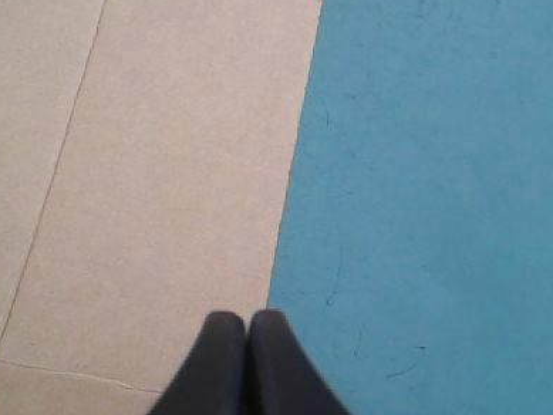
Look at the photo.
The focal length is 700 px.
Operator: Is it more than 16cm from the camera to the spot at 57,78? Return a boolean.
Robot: true
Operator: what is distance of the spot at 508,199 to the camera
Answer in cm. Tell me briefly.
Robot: The distance from the camera to the spot at 508,199 is 32.9cm.
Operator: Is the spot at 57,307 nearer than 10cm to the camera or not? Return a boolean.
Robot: false
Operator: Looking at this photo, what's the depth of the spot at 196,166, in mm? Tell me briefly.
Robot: From where the picture was taken, the spot at 196,166 is about 302mm away.
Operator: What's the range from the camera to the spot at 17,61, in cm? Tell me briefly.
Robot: In camera coordinates, the spot at 17,61 has a depth of 29.8cm.
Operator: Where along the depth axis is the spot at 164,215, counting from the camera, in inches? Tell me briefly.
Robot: From the lens, the spot at 164,215 is about 11.5in away.
